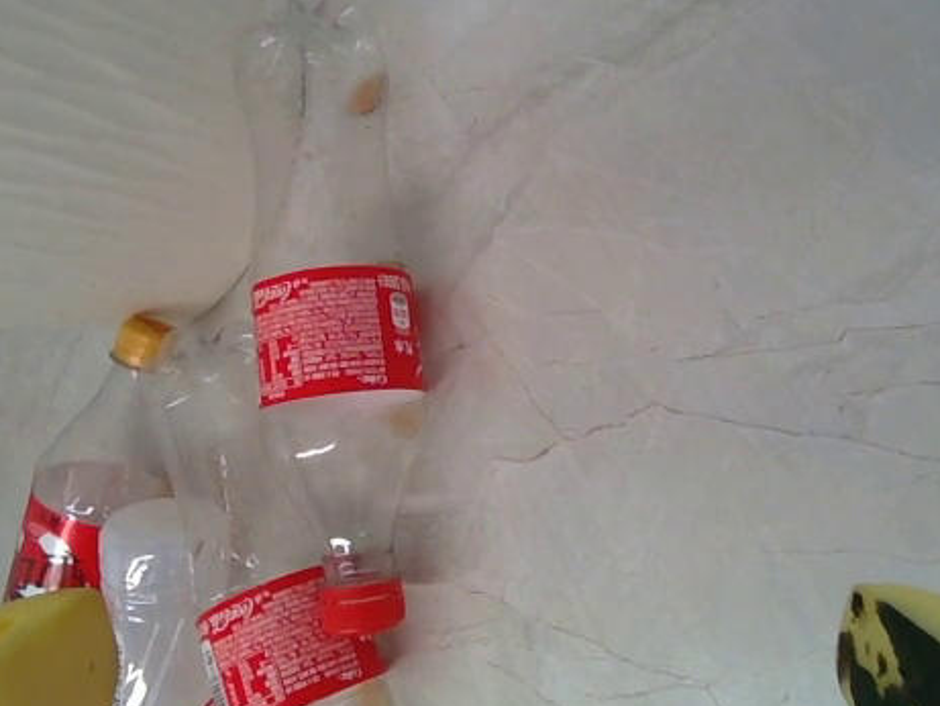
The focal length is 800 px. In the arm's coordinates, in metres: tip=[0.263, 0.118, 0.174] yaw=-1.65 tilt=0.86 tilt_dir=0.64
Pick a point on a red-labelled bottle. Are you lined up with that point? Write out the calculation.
Red-labelled bottle: pixel (339, 345)
Spot straight below the gripper: (838, 518)
Offset right in the picture ~ -0.145 m
Offset up in the picture ~ 0.057 m
Picture right, in the arm's axes = (cos(yaw), sin(yaw)) = (cos(-1.65), sin(-1.65)) = (-0.079, -0.997)
Picture up, in the arm's axes = (-sin(yaw), cos(yaw)) = (0.997, -0.079)
Move = offset right * picture right + offset up * picture up = -0.145 * (-0.079, -0.997) + 0.057 * (0.997, -0.079) = (0.068, 0.140) m
Target = tip + move = (0.263, 0.118) + (0.068, 0.140) = (0.331, 0.258) m
Length of the move = sqrt(0.068**2 + 0.140**2) = 0.156 m
Lined up (within 0.02 m)? 0.156 >= 0.02, so no
